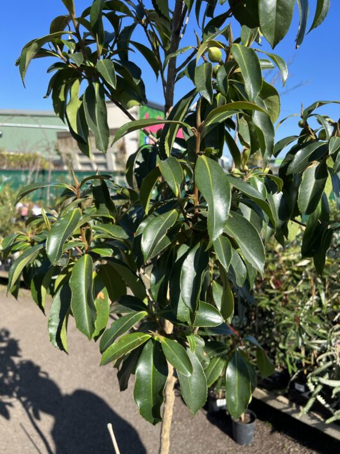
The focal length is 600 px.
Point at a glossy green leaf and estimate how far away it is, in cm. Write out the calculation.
Position in the image: (213, 194)
Opposite edges: (207, 157), (220, 234)
Size in pixels = √((220 - 207)² + (234 - 157)²) = 78 px
Actual size ≈ 13.4 cm
Distance from the camera = focal length × actual size / size in pixels = 600 × 13.4 / 78 = 103.1 cm
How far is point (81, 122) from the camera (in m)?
1.279
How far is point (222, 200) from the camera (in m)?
1.015
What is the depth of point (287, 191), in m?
1.283
